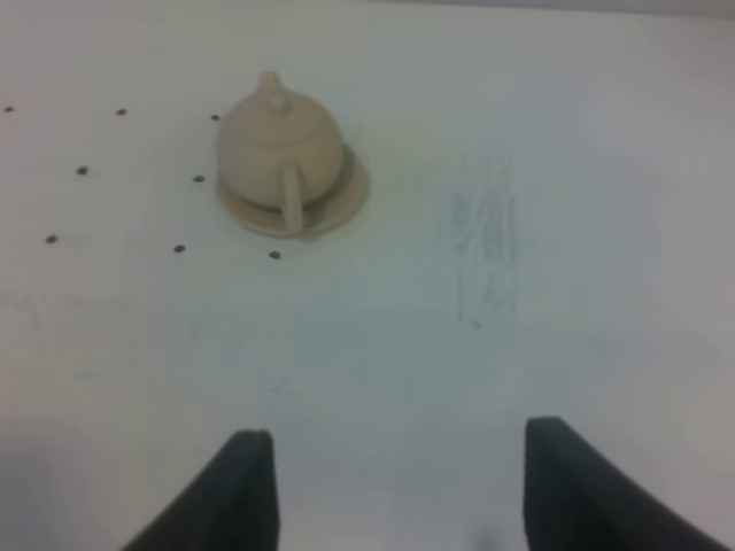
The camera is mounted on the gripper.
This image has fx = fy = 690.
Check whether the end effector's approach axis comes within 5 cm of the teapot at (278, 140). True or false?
false
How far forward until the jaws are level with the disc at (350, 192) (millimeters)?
About 382 mm along the axis.
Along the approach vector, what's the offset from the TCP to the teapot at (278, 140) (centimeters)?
35 cm or so.
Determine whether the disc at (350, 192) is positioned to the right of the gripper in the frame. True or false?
false
